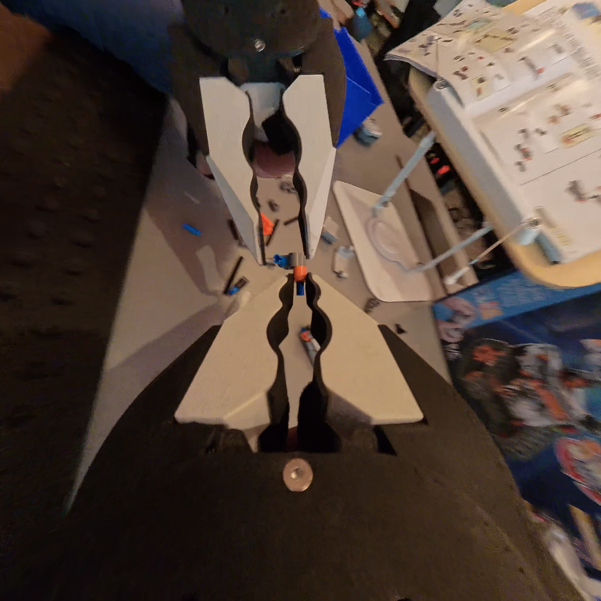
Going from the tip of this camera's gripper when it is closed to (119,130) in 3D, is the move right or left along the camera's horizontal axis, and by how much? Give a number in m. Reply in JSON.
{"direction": "left", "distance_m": 0.161}

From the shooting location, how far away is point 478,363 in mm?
351

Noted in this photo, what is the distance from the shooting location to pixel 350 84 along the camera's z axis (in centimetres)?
36.7

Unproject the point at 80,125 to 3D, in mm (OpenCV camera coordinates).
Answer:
(-179, -143, 205)

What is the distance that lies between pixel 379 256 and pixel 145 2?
0.370m

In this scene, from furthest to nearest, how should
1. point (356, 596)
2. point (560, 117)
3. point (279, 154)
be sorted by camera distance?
point (560, 117), point (279, 154), point (356, 596)

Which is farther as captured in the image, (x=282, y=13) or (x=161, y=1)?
(x=161, y=1)

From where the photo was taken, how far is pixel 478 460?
0.056 metres

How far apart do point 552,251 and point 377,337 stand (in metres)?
0.287

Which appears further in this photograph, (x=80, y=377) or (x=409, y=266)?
(x=409, y=266)

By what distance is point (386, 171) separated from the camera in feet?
1.896

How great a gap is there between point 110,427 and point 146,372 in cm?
3.7

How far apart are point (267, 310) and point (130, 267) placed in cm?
16.2

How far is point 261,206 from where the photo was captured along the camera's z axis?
0.311 meters

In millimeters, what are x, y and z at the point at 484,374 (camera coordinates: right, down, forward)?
(251, 101, 343)

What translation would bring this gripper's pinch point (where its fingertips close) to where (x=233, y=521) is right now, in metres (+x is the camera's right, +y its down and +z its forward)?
(-0.012, 0.053, -0.109)

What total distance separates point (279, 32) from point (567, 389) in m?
0.413

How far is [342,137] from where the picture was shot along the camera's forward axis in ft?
1.510

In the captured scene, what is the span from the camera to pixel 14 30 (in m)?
0.442

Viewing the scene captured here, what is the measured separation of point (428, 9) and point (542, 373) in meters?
2.734

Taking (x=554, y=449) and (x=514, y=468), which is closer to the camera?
(x=554, y=449)

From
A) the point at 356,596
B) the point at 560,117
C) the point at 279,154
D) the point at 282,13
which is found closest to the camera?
the point at 356,596

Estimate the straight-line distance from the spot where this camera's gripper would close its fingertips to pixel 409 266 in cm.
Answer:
34.8

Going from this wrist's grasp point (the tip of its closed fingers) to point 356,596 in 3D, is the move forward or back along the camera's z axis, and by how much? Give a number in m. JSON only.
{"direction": "back", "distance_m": 0.116}

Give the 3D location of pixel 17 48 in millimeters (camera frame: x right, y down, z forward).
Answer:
(-250, -223, 223)

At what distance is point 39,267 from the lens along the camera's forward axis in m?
0.154

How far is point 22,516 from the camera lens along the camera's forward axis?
115 millimetres
